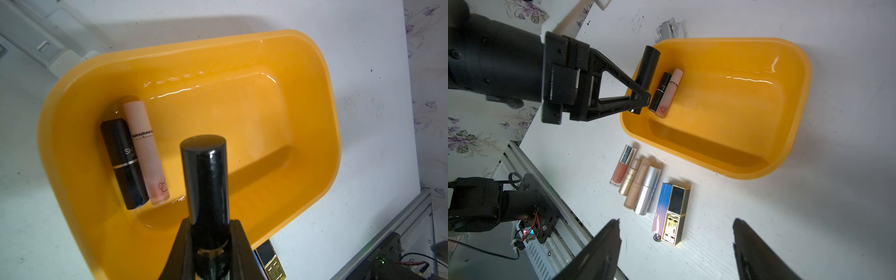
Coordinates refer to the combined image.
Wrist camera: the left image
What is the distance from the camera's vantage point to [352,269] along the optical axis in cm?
30.7

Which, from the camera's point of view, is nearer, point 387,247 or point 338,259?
point 338,259

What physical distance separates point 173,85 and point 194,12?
8.6 centimetres

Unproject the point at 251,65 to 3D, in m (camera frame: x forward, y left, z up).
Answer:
(0.191, -0.037, 0.082)

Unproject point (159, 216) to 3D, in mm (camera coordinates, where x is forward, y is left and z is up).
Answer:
(164, 64, -77)

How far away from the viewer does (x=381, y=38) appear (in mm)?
338

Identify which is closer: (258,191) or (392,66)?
(258,191)

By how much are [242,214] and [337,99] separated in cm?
25.8

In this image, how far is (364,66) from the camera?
314mm

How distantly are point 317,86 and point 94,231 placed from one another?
0.762 feet

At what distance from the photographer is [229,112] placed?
19.4 cm

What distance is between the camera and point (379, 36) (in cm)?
33.5

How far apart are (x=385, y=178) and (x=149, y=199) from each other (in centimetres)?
48.7

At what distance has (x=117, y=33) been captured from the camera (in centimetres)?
14.9

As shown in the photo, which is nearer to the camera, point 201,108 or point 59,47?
point 59,47

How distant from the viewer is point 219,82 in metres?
0.187

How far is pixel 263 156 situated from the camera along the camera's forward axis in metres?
0.216
